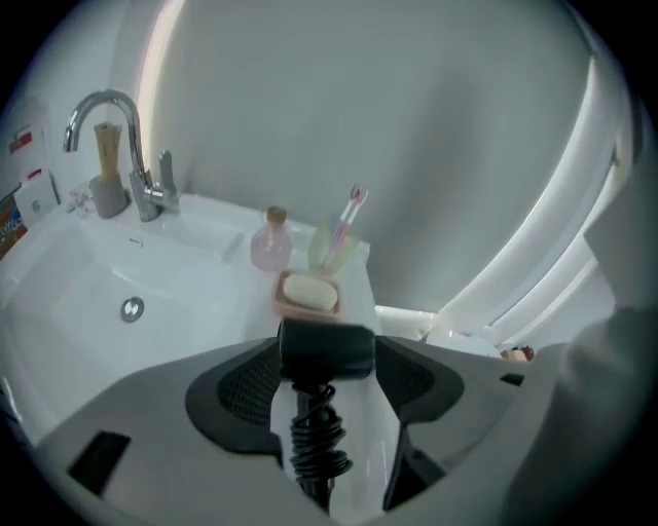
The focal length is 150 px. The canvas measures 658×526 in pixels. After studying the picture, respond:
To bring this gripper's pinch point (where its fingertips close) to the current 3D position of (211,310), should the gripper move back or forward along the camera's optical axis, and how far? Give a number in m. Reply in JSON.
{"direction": "forward", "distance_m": 0.083}

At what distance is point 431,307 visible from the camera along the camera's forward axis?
2.802 feet

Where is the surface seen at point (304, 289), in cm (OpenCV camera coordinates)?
(-4.0, 4.3, 24.8)

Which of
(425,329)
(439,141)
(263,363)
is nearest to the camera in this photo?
(263,363)

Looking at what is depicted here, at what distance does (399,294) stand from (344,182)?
1.926ft

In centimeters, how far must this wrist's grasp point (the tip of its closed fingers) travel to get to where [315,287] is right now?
15.0

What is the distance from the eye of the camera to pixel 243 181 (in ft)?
1.30

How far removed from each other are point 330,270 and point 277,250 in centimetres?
11.5

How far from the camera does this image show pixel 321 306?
0.801 feet

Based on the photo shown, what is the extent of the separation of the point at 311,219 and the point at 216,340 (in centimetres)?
40.6

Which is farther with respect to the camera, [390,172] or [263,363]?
[390,172]

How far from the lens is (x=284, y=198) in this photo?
0.44 m

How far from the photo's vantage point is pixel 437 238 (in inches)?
20.86

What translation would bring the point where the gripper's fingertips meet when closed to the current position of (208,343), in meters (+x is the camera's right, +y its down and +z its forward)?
(-0.172, 0.056, 0.055)

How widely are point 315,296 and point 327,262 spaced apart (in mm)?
89

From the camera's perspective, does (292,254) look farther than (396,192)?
No

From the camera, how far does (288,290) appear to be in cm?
23.9

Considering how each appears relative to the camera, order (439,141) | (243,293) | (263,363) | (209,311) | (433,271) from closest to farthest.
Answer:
(263,363) < (209,311) < (243,293) < (439,141) < (433,271)

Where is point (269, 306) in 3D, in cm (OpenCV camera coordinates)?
(-9.4, 6.9, 23.2)

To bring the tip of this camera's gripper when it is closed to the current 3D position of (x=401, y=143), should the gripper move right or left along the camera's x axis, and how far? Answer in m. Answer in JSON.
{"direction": "right", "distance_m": 0.187}

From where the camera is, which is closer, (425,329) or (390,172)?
(390,172)

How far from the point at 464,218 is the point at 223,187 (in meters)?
0.84

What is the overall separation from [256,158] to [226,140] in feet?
0.35

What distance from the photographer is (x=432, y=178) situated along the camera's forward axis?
1.280 ft

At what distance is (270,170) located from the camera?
386mm

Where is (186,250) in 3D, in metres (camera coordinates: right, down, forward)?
(-0.270, -0.024, 0.232)

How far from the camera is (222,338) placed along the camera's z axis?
6.96 inches
